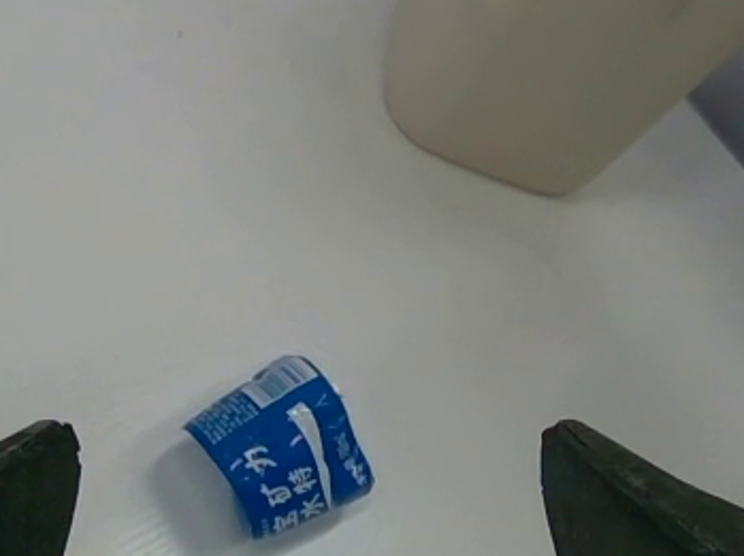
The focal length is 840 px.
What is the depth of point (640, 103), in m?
0.549
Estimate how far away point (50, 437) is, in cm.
13.6
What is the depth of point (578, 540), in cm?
12.8
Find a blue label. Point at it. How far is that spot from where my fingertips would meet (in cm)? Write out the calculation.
Where the fingertips would meet: pixel (310, 429), depth ≈ 14.9 cm
Blue label: pixel (278, 437), depth ≈ 38.4 cm
Forward = object depth - fingertip depth = 38.4 - 14.9 = 23.5 cm
Right of the fingertips ≈ -2.4 cm
Down from the fingertips ≈ 3.0 cm
Total distance = sqrt(forward^2 + right^2 + down^2) = sqrt(23.5^2 + (-2.4)^2 + 3.0^2) = 23.8 cm
